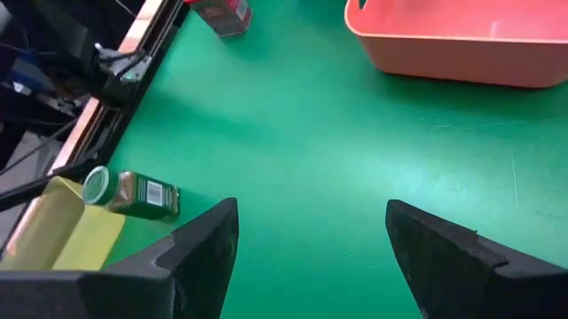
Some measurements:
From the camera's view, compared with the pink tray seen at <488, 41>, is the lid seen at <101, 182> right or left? left
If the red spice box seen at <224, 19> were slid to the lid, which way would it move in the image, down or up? down
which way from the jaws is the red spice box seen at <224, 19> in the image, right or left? left
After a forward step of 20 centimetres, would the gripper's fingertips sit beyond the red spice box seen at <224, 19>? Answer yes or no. No.
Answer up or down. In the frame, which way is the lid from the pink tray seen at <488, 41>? down
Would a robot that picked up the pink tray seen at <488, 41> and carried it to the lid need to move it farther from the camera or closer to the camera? farther
